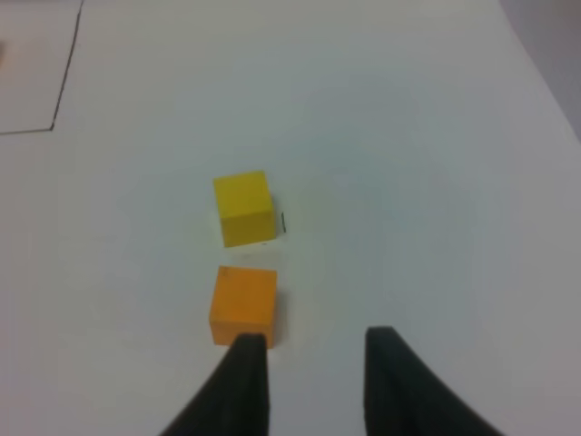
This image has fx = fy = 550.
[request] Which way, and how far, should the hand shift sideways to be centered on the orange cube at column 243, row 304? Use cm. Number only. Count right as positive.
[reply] -2.8
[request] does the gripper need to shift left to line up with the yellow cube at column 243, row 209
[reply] yes
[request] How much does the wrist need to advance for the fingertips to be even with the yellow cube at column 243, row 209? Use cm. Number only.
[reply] 28.1
